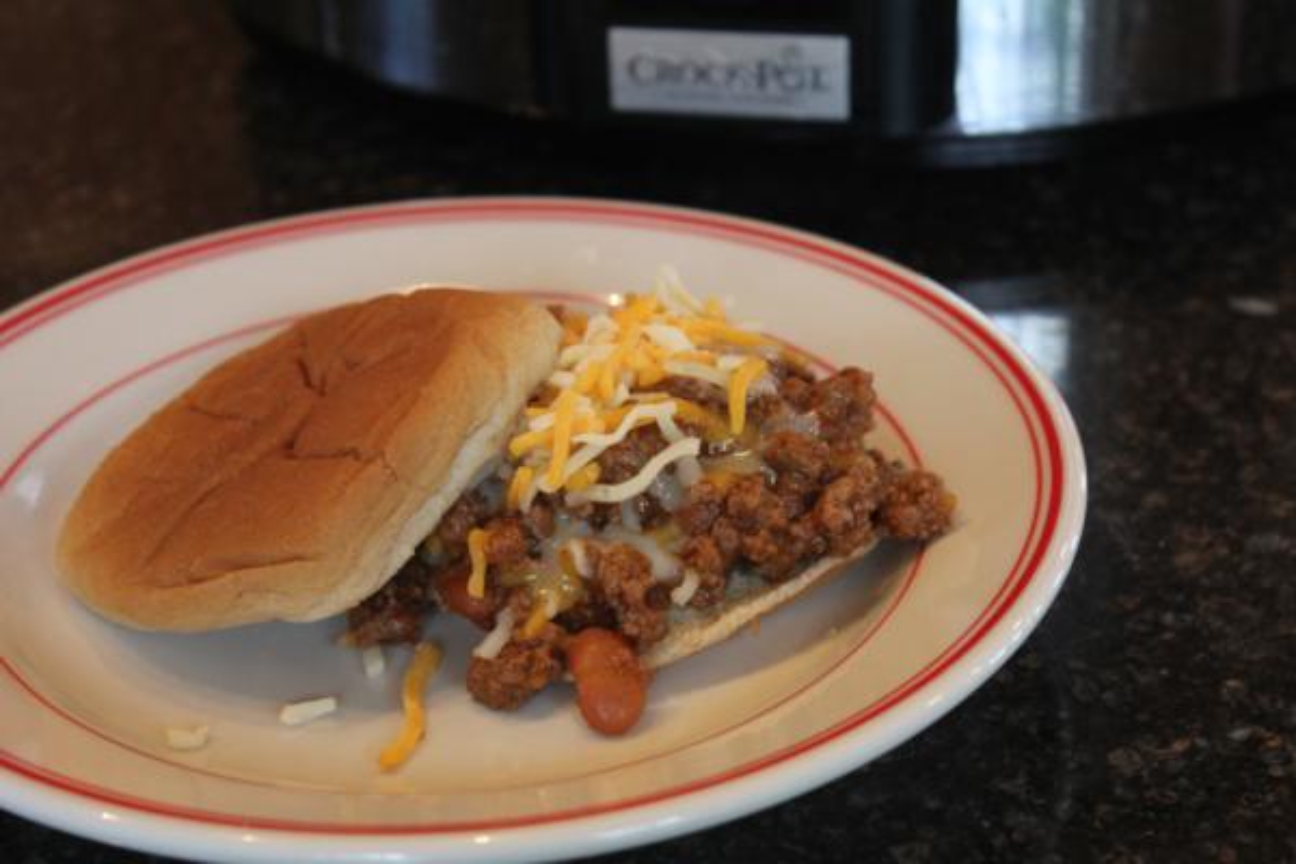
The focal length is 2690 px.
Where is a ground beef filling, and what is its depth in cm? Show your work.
Position in the image: (711, 532)
Edges: (353, 640), (923, 471)
Size in the image = √((923 - 353)² + (640 - 471)²) = 595 px
Physical size ≈ 11.4 cm
Distance = focal length × physical size / size in the image = 2690 × 11.4 / 595 = 51.5 cm
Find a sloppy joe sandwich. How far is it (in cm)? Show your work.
Position in the image: (500, 487)
Edges: (78, 500), (927, 474)
Size in the image = √((927 - 78)² + (500 - 474)²) = 849 px
Physical size ≈ 16.2 cm
Distance = focal length × physical size / size in the image = 2690 × 16.2 / 849 = 51.3 cm
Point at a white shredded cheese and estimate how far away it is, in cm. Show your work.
Position in the image: (640, 478)
Edges: (569, 502), (700, 441)
Size in the image = √((700 - 569)² + (502 - 441)²) = 145 px
Physical size ≈ 2.7 cm
Distance = focal length × physical size / size in the image = 2690 × 2.7 / 145 = 50.1 cm
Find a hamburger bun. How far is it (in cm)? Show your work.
Position in the image: (303, 461)
Edges: (78, 595), (549, 318)
Size in the image = √((549 - 78)² + (595 - 318)²) = 546 px
Physical size ≈ 10.3 cm
Distance = focal length × physical size / size in the image = 2690 × 10.3 / 546 = 50.7 cm
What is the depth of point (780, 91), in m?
0.649
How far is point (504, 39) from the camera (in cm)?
66.8
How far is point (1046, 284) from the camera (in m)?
0.658
